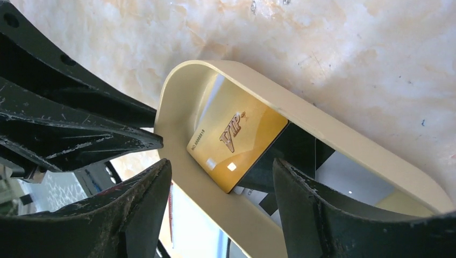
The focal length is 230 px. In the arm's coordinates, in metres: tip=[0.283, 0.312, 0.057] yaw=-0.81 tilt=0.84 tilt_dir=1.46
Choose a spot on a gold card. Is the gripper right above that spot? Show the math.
Gold card: pixel (240, 127)
Going straight down, the gripper lands at: (243, 151)
Offset right in the image ≈ -0.003 m
Offset up in the image ≈ 0.018 m
Image right, in the arm's axes = (cos(yaw), sin(yaw)) = (cos(-0.81), sin(-0.81)) = (0.689, -0.724)
Image up, in the arm's axes = (-sin(yaw), cos(yaw)) = (0.724, 0.689)
Move = offset right × image right + offset up × image up = -0.003 × (0.689, -0.724) + 0.018 × (0.724, 0.689) = (0.011, 0.015) m
Target = tip + move = (0.283, 0.312) + (0.011, 0.015) = (0.294, 0.327) m
Distance to move = √(0.011² + 0.015²) = 0.019 m
Lined up (within 0.02 m)? 0.019 < 0.02, so yes
